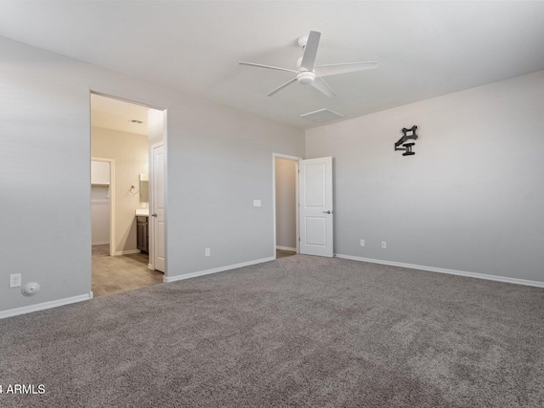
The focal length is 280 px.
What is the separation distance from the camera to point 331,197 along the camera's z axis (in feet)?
18.4

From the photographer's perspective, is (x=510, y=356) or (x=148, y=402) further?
(x=510, y=356)

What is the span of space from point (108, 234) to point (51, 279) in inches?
221

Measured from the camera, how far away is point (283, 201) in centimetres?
697

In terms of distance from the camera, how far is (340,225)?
5633mm

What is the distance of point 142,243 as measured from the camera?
20.9 ft

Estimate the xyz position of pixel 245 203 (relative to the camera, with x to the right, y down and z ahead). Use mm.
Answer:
(-467, -19, 5018)

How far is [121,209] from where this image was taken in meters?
6.50

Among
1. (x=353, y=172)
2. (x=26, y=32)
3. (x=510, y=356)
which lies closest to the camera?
(x=510, y=356)

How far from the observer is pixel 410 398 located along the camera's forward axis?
1.53 meters

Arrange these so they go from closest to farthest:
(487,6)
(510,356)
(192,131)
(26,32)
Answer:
(510,356)
(487,6)
(26,32)
(192,131)

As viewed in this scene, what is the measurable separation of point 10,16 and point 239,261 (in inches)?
154

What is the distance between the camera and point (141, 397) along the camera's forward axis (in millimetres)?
1586

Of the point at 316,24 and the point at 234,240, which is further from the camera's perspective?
the point at 234,240

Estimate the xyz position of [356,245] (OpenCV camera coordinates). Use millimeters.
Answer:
(1622, 788, 5391)

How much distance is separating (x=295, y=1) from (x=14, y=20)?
2472mm

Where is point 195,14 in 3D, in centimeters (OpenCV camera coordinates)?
(-66, -164, 248)

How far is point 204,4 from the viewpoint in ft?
7.71

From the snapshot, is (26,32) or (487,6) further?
(26,32)

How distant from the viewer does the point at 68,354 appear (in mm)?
2075

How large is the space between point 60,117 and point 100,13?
1.24m

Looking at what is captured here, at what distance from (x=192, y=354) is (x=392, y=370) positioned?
1.36 meters

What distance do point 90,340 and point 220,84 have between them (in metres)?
3.25
